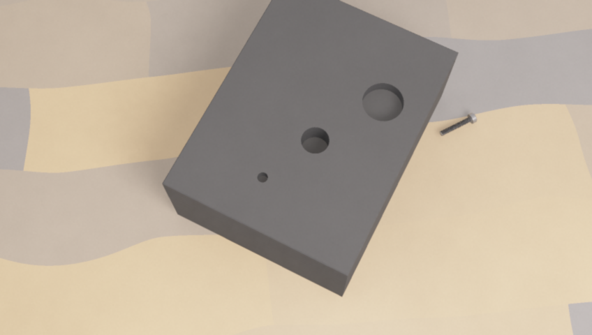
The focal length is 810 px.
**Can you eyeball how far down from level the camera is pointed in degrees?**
Roughly 70 degrees.

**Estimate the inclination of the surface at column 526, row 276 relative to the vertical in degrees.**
Roughly 90 degrees.

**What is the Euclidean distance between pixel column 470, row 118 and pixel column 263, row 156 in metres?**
Roughly 0.126 m.

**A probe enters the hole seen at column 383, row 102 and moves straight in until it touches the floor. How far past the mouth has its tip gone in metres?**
Roughly 0.007 m.

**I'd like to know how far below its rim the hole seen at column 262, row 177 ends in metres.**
Roughly 0.005 m.

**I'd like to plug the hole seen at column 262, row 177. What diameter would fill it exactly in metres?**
Roughly 0.005 m.

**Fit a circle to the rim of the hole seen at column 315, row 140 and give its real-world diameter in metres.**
Roughly 0.014 m.

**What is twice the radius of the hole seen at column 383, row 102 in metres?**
Roughly 0.020 m.

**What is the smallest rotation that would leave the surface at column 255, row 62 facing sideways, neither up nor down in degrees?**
Roughly 90 degrees.

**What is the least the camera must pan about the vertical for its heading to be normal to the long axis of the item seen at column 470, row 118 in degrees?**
Roughly 27 degrees.

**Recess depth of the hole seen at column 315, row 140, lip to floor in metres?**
Roughly 0.013 m.

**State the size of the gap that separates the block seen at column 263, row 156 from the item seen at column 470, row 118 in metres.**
Roughly 0.008 m.

